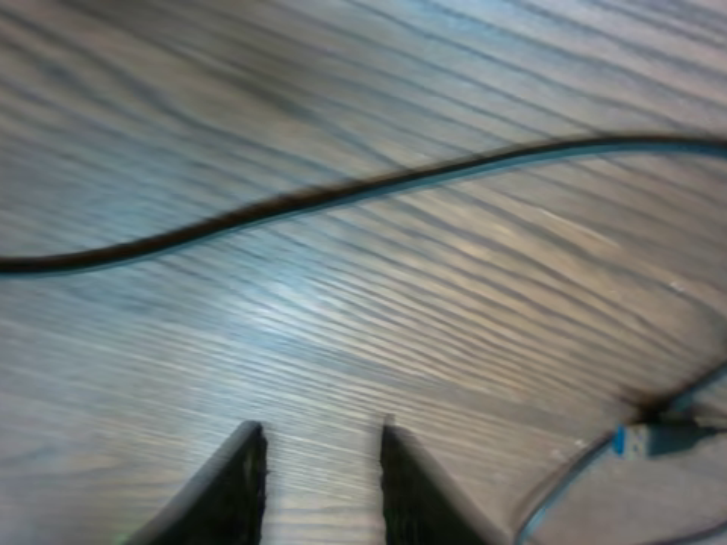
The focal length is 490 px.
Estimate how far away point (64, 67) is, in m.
0.109
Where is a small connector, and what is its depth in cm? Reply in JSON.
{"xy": [665, 438], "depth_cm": 19.6}
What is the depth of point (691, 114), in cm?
12.2
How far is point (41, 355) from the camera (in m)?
0.163
